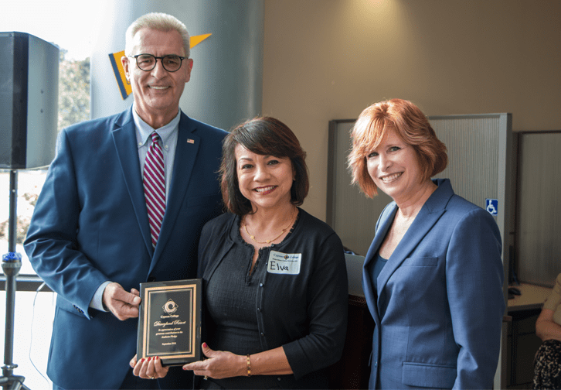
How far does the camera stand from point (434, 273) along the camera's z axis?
55.4 inches

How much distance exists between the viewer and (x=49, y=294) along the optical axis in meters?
3.64

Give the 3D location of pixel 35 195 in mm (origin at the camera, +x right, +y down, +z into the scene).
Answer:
(-1794, 3, 3482)

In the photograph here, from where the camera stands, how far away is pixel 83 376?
67.6 inches

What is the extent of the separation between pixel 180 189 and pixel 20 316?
256 cm

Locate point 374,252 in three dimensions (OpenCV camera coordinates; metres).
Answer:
(0.33, 0.20, 1.68)

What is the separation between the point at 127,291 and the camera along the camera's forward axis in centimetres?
176

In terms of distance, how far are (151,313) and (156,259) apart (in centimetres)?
22

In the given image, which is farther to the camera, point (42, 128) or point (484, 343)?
point (42, 128)

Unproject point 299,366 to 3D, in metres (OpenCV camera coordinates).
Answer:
(0.06, 0.55, 1.51)

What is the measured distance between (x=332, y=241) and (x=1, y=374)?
112 inches

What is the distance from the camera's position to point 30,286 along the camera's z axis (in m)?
3.49

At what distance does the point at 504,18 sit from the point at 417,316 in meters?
5.11

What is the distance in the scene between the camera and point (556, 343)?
2.89 m

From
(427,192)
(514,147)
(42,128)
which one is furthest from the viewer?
(514,147)

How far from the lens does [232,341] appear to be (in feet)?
5.23

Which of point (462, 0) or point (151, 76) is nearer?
point (151, 76)

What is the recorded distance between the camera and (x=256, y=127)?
1.66 metres

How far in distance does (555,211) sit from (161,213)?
4.03 m

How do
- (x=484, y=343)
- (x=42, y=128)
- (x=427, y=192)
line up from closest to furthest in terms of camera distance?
(x=484, y=343) < (x=427, y=192) < (x=42, y=128)

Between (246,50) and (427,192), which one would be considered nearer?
(427,192)

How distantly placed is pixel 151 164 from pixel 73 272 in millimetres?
488

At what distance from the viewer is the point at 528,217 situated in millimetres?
4656
